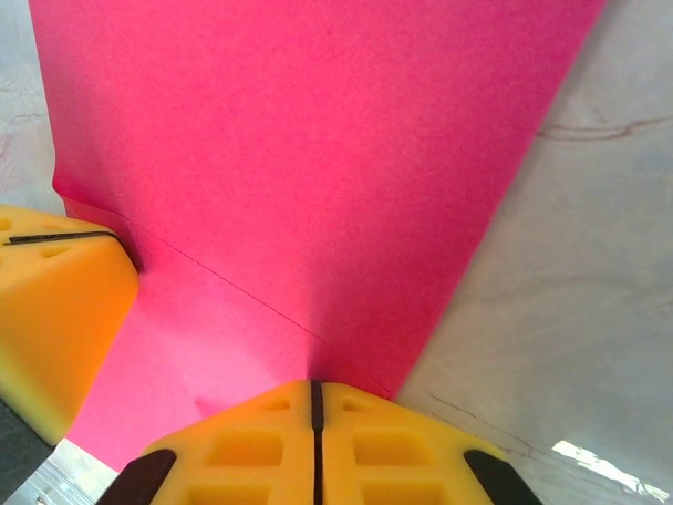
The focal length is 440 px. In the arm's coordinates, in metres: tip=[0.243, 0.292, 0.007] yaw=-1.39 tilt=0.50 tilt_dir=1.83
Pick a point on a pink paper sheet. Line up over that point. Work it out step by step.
Pink paper sheet: at (300, 144)
Where the gripper would land: (322, 401)
Error right in the picture: about -0.003 m
Error up in the picture: about 0.056 m
Picture right, in the arm's axes = (cos(yaw), sin(yaw)) = (cos(-1.39), sin(-1.39)) = (0.180, -0.984)
Picture up, in the arm's axes = (-sin(yaw), cos(yaw)) = (0.984, 0.180)
Move = error right * picture right + error up * picture up = -0.003 * (0.180, -0.984) + 0.056 * (0.984, 0.180) = (0.055, 0.013) m
Target = tip + move = (0.243, 0.292) + (0.055, 0.013) = (0.298, 0.305) m
Distance to move = sqrt(0.055^2 + 0.013^2) = 0.057 m
Lined up already (within 0.02 m)? 0.057 >= 0.02, so no
